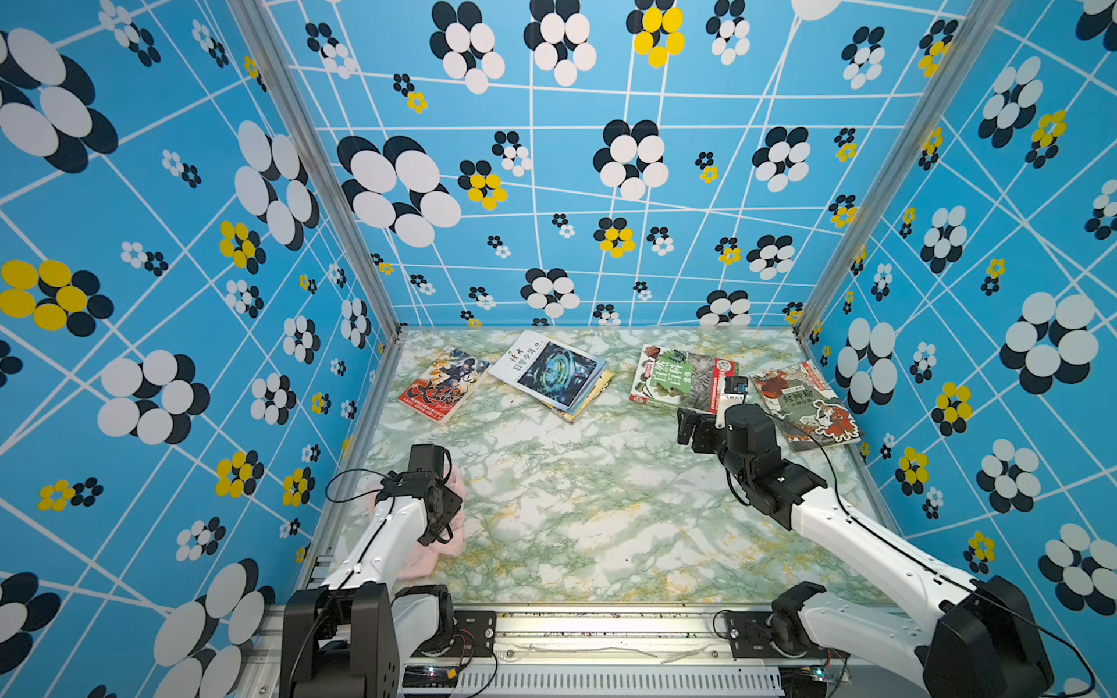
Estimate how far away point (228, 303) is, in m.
0.679
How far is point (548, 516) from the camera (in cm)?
88.6
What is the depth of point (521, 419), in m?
1.037
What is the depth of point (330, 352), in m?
0.956
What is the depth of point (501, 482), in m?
0.940
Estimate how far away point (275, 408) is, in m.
0.790
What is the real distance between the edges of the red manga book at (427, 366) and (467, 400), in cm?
15.9
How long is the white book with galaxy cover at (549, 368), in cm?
26.0
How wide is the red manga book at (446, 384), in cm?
20.2
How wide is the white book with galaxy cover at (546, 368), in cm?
17.7
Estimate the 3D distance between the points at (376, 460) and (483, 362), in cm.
34.6
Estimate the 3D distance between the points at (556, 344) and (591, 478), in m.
0.389
